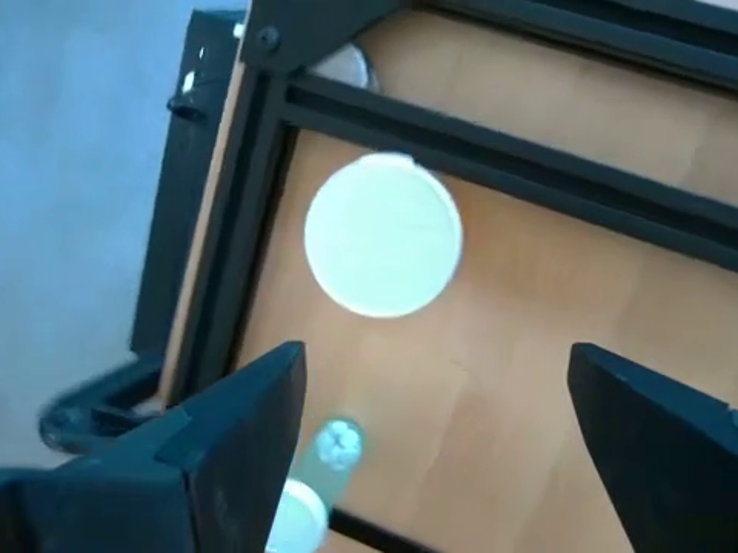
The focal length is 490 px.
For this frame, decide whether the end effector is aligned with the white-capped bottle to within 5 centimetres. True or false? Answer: true
